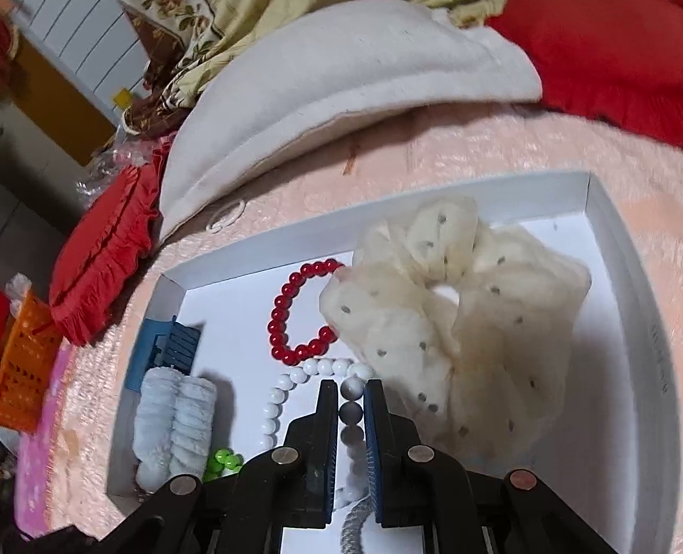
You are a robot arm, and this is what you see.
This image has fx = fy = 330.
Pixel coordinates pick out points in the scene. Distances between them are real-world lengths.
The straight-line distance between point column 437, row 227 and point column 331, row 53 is 18.5 cm.
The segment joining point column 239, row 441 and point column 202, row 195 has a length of 23.9 cm.
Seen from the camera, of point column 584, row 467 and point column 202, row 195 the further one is point column 202, row 195.
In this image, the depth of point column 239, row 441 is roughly 17.7 cm.
